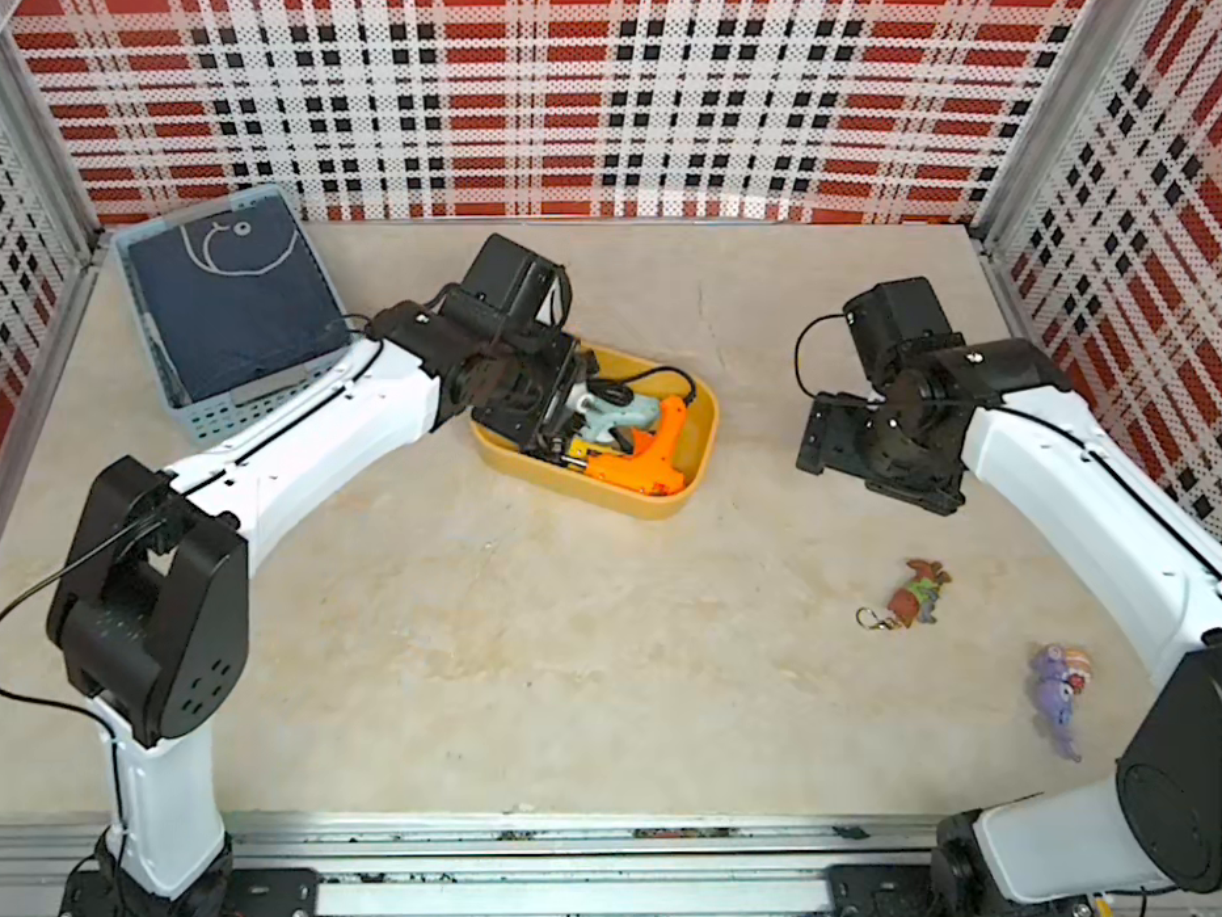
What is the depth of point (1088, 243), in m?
1.095
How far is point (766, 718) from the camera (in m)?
0.855
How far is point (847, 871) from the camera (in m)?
0.766
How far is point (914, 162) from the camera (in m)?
1.217
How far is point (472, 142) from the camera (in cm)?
121.2
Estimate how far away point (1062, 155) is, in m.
1.136
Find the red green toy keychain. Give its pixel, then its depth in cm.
(915, 602), 90.4 cm
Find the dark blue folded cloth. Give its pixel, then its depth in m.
(231, 298), 1.082 m
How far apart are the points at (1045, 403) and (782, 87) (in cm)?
65.3
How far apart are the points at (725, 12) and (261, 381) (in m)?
0.639
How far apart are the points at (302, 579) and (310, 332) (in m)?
0.266
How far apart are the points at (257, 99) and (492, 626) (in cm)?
66.3
